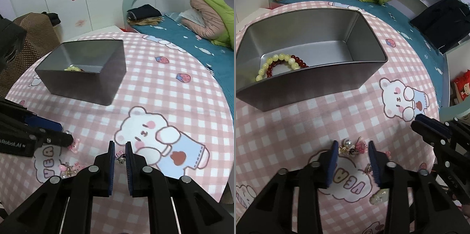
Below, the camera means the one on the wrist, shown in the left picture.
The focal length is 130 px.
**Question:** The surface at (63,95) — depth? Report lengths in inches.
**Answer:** 8.8 inches or so.

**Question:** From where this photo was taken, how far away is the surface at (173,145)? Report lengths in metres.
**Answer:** Close to 0.152 metres.

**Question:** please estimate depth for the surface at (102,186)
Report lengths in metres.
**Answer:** The depth is 0.068 metres.

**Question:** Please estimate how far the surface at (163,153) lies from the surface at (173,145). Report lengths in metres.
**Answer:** Approximately 0.018 metres.

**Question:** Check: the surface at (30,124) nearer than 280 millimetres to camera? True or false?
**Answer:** true

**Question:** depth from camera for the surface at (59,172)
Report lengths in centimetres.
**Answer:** 15.4 centimetres or so.

